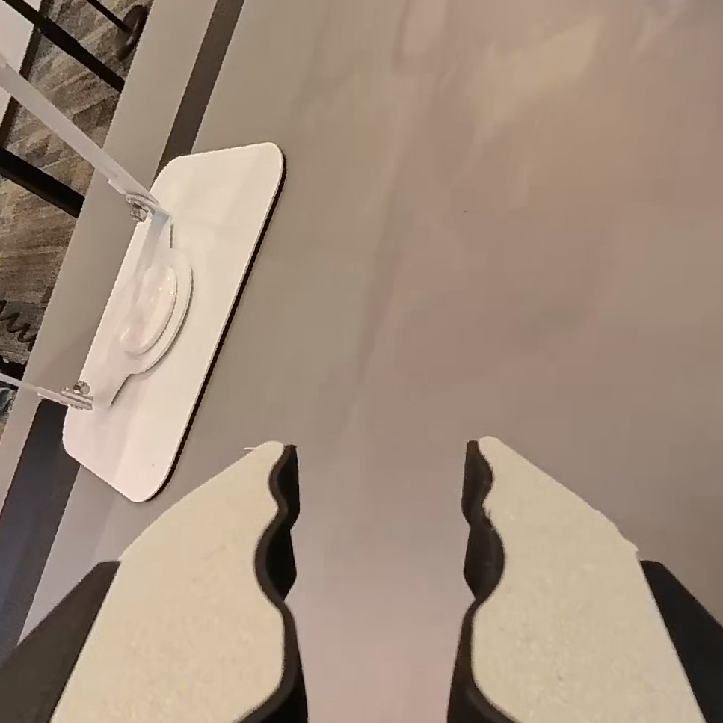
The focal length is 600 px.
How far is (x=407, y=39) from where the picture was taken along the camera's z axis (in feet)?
1.120

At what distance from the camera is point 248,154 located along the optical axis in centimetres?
40.7

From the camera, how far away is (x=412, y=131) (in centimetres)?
31.1

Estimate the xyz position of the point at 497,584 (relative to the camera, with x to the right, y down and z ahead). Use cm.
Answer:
(2.0, 3.3, 8.3)

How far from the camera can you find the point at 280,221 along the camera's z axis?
36.1cm

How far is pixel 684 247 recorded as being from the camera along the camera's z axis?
19.5cm

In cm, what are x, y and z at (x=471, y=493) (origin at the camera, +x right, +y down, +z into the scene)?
(2.2, 2.7, 11.5)

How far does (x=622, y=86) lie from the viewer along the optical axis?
0.238 metres

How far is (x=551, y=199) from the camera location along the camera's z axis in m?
0.239

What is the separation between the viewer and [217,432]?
12.94 inches

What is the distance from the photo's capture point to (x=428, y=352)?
24.9 cm

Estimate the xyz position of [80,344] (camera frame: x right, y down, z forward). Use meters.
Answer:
(-0.225, -0.006, 0.504)
